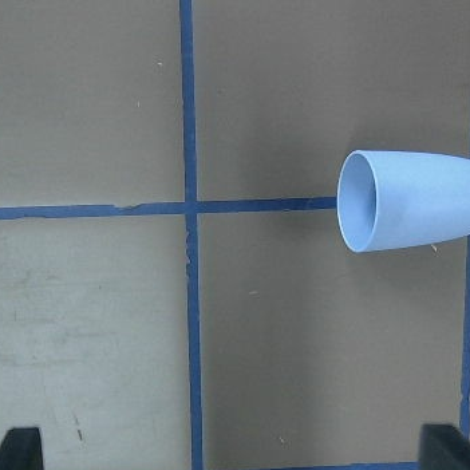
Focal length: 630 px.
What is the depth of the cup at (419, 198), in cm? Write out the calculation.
Physical size ≈ 6.8 cm
Endpoints: (419, 153), (419, 244)
Size in the image = 244 - 153 = 91 px
Distance from the camera = focal length * physical size / size in the image = 630 * 6.8 / 91 = 47.1 cm
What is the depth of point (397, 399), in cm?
54.7
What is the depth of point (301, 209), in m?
0.520
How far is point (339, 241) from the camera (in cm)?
52.5
